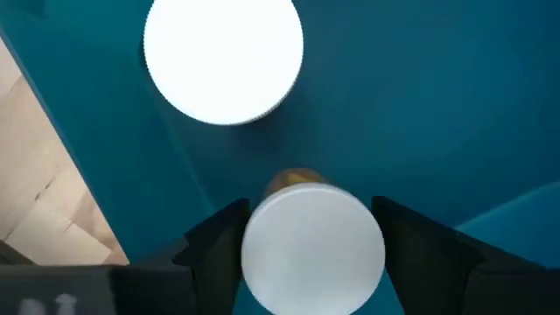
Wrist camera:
How far does the camera sit from the point at 69,223? Tell me briefly.

Maybe 158 mm.

What is the Euclidean distance between the point at 265,266 and the point at 153,12? Tell me briefly.

My estimate is 80 mm.

Between the point at 340,112 and the point at 115,70, how far is it? Tell me briefly.

108 mm or so.

The point at 340,112 closer than 220 mm to the lens? (Y/N)

Y.

How distant is the point at 150,114 from the point at 150,163? Tell me briefly.

Somewhere around 31 mm.

how much farther is the point at 150,114 compared to the point at 153,12
Tell me briefly.

The point at 150,114 is 57 mm farther back.

Compare the depth of the point at 265,266 and the point at 115,70; which is closer to the camera? Tell me briefly.

The point at 265,266 is closer.

